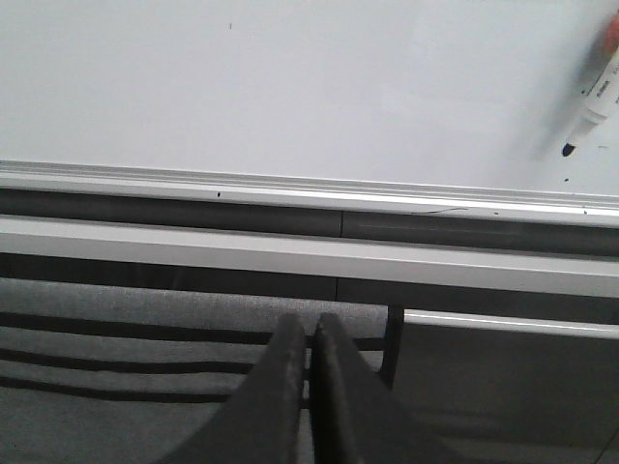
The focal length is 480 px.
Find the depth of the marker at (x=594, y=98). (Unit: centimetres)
23.6 cm
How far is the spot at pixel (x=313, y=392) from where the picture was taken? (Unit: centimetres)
10.2 cm
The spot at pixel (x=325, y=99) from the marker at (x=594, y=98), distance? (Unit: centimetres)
13.2 cm
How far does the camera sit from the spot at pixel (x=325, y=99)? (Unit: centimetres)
25.4 cm
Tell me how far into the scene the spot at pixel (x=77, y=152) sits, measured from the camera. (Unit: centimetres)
28.6 cm
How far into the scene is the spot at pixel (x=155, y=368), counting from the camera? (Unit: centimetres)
38.9 cm
